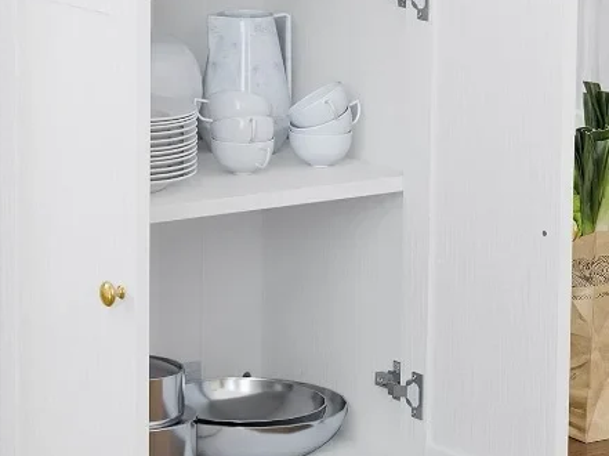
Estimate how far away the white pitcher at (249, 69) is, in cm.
496.1
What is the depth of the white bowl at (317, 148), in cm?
491.1
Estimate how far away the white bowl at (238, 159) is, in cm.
480.3
